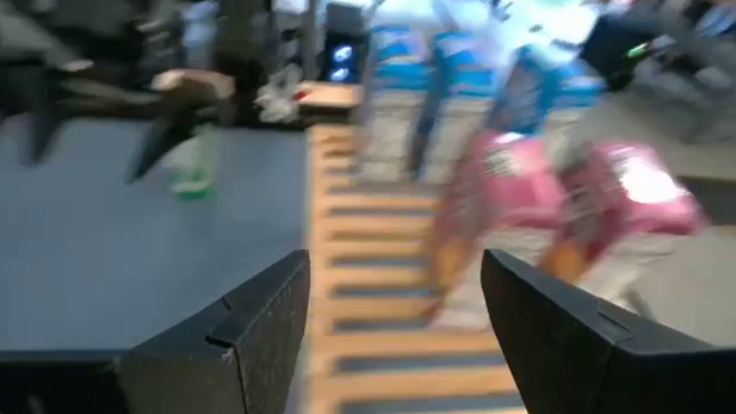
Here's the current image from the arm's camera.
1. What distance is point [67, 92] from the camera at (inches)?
It's 13.1 inches away.
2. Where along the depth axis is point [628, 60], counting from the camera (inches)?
Roughly 117.8 inches from the viewpoint.
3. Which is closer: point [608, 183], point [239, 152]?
Closer: point [608, 183]
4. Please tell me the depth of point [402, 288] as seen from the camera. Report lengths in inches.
11.8 inches from the camera.
